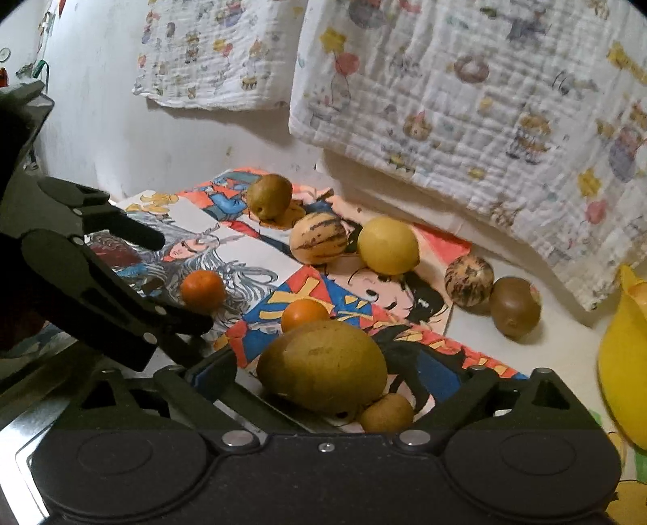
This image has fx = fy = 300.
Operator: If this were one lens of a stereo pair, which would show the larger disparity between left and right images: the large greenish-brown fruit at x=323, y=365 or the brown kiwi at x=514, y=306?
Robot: The large greenish-brown fruit.
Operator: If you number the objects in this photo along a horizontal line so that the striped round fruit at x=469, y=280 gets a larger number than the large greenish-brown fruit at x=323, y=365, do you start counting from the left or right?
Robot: Left.
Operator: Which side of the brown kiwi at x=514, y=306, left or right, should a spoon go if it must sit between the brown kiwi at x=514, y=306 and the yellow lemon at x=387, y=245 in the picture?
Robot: Left.
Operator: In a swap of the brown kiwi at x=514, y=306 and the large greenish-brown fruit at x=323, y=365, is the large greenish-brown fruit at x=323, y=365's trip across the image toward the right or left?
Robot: Right.
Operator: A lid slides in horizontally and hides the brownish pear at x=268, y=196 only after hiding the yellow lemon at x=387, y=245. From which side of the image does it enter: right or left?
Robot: Right.
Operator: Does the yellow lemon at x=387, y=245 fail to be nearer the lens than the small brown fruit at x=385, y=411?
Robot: Yes.
